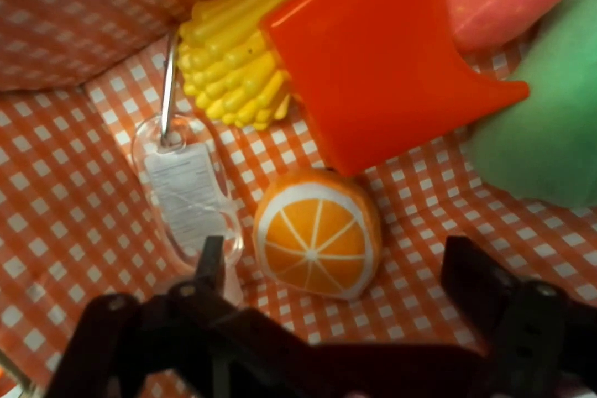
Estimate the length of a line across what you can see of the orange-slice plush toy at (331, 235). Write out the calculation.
Physical size ≈ 5.5 cm
Endpoints: (255, 217), (381, 247)
Size in the image = sqrt((381 - 255)^2 + (247 - 217)^2) = 130 px
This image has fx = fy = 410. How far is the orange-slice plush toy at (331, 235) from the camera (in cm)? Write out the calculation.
Depth = focal length * physical size / size in the image = 410 * 5.5 / 130 = 17.3 cm
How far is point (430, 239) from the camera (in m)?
0.18
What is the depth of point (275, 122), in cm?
18.7
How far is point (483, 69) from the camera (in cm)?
17.0
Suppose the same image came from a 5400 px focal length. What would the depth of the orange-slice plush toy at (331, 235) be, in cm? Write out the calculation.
Depth = focal length * physical size / size in the image = 5400 * 5.5 / 130 = 228.5 cm
